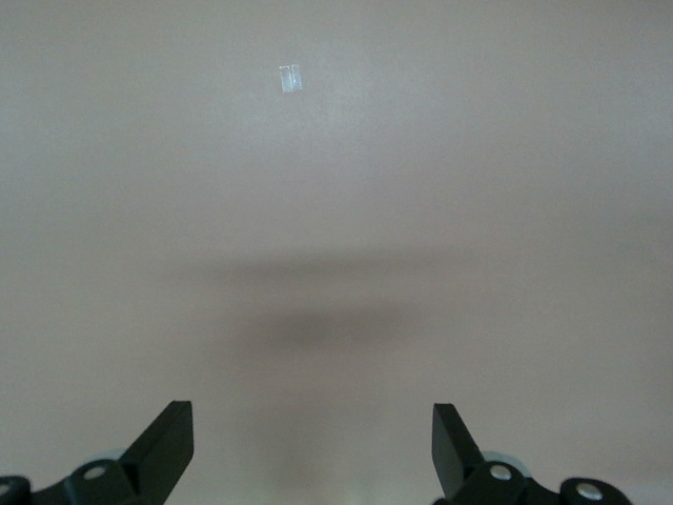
Operator: Tell me how far into the scene the spot at pixel (187, 444) sits, measured from the camera. [cm] No need to be exact. Just the number.
Robot: 15
Operator: Depth to the spot at pixel (217, 351), please. [cm] No need to be exact. Just the number.
Robot: 58
Operator: From where this photo was taken, how far away is the spot at pixel (4, 304)? [cm] No need to be exact. Just the number.
Robot: 55
Operator: In this picture, how far from the camera is the spot at pixel (343, 177)? [cm] No need to be exact. Just the number.
Robot: 52
Operator: What's the camera depth reading for the spot at pixel (441, 271)? [cm] No need to be exact. Just the number.
Robot: 56
Operator: What's the distance from my viewpoint to the spot at pixel (481, 329)? [cm] No need to be exact. Just the number.
Robot: 58
Operator: dist the spot at pixel (4, 304) to the spot at pixel (187, 444)? [cm] No need to be exact. Just the number.
Robot: 57
